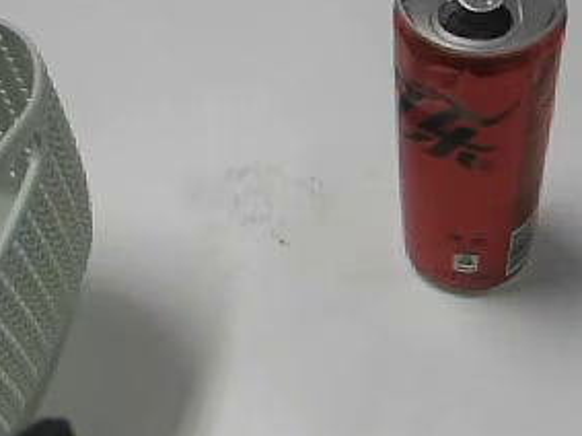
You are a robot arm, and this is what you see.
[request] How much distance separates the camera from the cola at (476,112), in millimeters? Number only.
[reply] 306
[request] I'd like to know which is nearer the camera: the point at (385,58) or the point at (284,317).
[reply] point at (284,317)
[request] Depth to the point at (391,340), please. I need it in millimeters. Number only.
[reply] 389
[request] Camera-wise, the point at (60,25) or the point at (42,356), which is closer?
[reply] point at (42,356)
